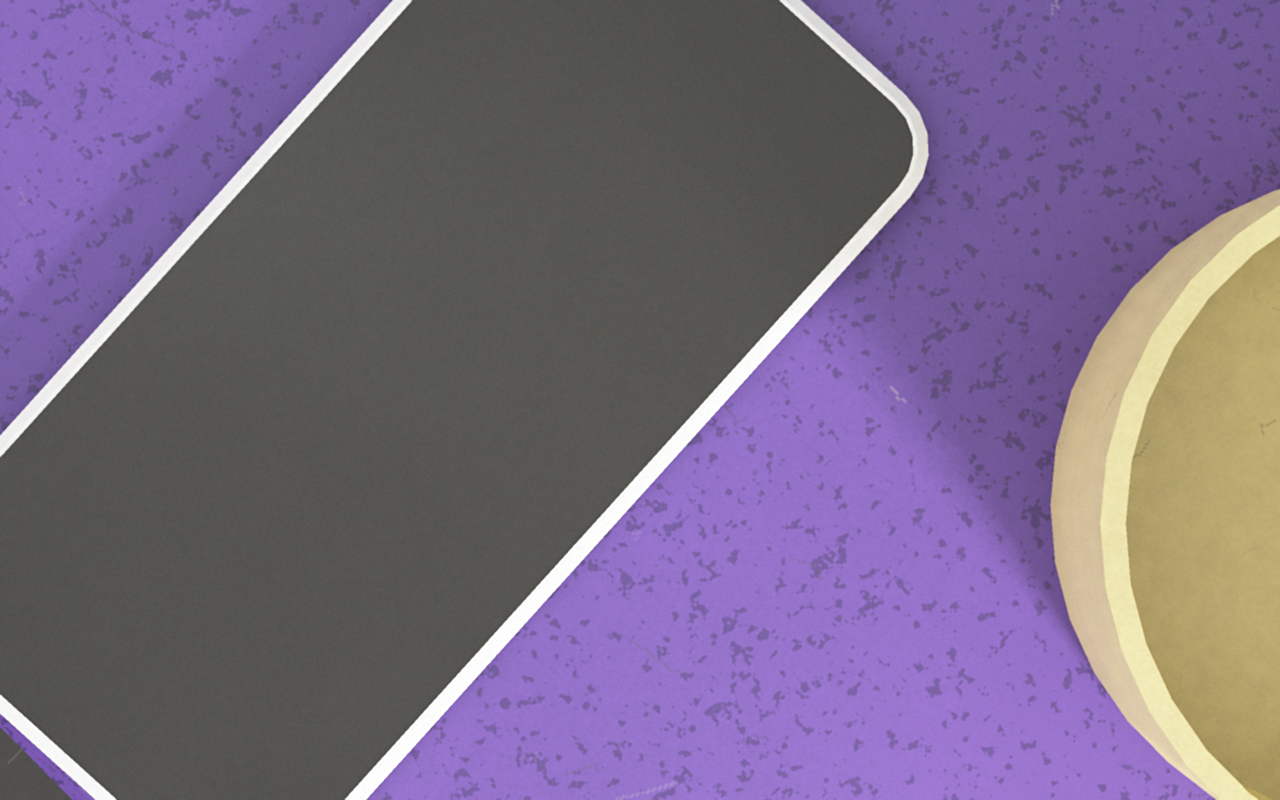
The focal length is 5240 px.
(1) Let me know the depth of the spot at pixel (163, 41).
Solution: 0.706 meters
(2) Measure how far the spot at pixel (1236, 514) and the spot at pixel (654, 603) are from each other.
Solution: 0.079 meters
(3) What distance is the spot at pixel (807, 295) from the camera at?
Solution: 0.698 meters
